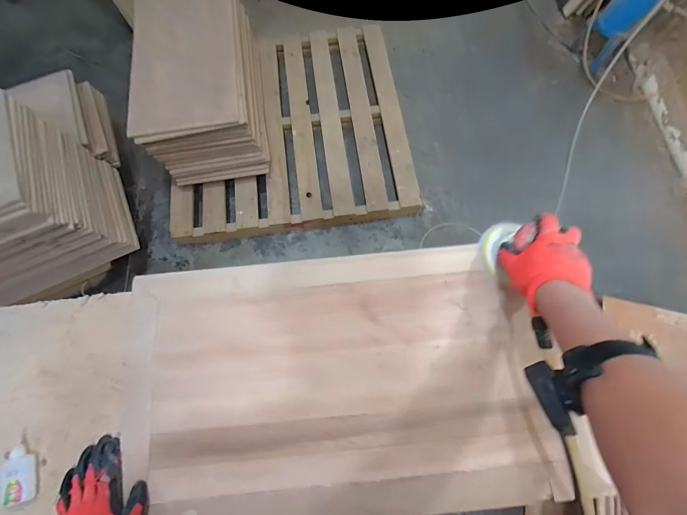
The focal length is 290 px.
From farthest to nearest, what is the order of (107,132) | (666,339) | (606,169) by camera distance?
(606,169) > (107,132) > (666,339)

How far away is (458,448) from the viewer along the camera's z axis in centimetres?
44.9

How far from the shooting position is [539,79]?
4.906ft

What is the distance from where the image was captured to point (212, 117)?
1031 mm

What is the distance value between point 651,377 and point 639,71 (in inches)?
82.77

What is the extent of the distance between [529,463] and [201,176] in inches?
55.86

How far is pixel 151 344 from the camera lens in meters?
0.49

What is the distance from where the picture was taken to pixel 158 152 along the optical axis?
1.11 m

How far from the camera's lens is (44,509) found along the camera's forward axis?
44.3 cm

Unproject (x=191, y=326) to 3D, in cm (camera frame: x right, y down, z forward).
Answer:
(-25.9, 11.8, 49.6)

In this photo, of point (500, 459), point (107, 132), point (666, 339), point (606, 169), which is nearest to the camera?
point (500, 459)

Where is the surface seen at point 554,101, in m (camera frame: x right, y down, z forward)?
(1.044, -0.774, 1.440)

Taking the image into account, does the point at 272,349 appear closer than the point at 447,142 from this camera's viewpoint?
Yes

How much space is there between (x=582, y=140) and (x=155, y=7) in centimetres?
225.5

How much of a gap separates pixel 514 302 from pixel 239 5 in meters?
1.59

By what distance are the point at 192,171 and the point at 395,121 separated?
0.95m

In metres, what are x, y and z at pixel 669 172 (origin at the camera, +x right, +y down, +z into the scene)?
(1.569, -0.410, 1.397)

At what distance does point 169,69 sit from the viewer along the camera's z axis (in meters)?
1.05

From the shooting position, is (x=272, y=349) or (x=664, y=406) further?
(x=272, y=349)

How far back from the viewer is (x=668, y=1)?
1.26m

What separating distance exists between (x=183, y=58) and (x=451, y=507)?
1472mm

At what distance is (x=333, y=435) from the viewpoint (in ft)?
1.49

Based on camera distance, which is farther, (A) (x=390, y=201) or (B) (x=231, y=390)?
(A) (x=390, y=201)
